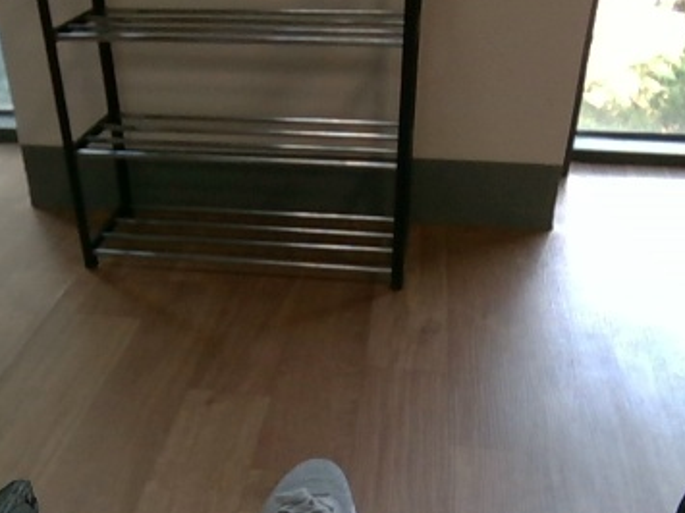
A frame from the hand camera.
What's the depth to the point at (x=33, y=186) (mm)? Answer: 1368 mm
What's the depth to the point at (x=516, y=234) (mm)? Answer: 1359 mm
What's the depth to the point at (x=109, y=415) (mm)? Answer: 890 mm
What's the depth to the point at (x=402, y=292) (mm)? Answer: 1175 mm
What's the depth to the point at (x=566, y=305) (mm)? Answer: 1149 mm
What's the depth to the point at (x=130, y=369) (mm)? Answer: 974 mm
